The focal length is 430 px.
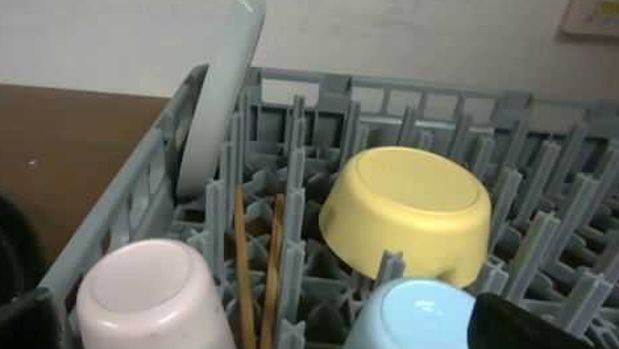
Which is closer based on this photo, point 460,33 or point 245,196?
point 245,196

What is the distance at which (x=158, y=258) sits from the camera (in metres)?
0.188

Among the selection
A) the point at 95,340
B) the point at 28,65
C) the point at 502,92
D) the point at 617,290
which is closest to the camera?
the point at 95,340

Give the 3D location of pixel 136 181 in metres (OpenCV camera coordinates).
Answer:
(-0.110, 0.004, 0.262)

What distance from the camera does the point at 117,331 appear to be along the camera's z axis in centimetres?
15.7

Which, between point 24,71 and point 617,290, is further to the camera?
point 24,71

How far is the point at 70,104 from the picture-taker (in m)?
0.553

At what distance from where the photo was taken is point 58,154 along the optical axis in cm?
44.6

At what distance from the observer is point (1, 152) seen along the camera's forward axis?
43.5 centimetres

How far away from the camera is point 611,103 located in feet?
1.589

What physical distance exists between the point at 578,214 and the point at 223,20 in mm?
450

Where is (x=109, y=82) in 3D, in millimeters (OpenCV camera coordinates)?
(-293, -136, 595)

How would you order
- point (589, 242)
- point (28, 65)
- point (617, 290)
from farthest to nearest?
point (28, 65) → point (589, 242) → point (617, 290)

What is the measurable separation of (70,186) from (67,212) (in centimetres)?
4.3

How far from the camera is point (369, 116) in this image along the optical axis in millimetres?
485

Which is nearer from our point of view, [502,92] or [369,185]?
[369,185]

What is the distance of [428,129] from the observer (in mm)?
471

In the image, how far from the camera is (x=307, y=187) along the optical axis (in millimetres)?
424

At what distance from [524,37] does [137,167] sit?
54.4 cm

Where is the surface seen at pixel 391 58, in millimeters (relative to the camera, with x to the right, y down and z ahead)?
(112, -160, 597)

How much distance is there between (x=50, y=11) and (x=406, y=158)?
52.5 centimetres

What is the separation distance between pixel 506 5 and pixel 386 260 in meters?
0.476

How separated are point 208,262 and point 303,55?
37.3 cm
